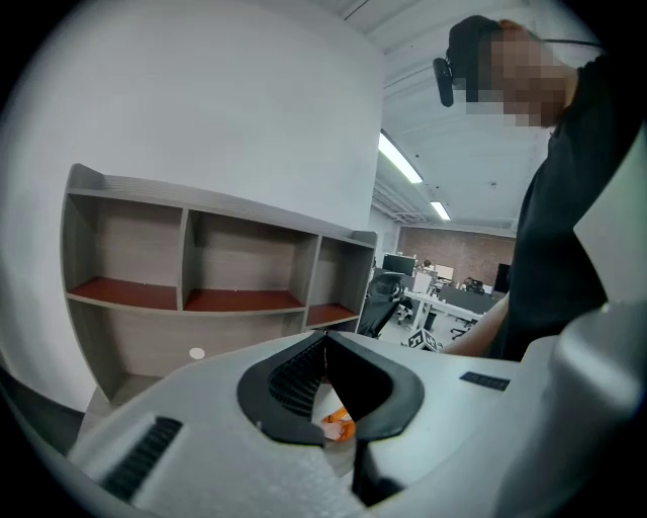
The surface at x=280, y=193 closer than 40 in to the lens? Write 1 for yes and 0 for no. 1
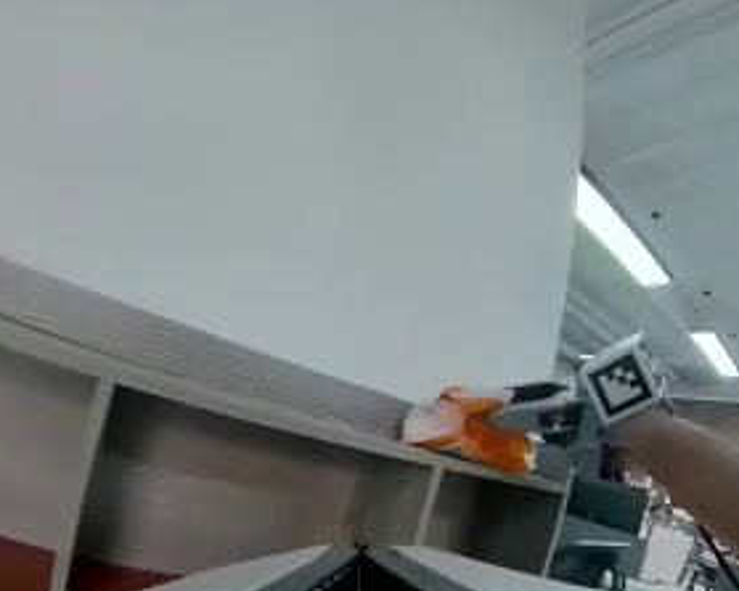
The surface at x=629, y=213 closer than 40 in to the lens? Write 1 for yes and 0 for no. 0
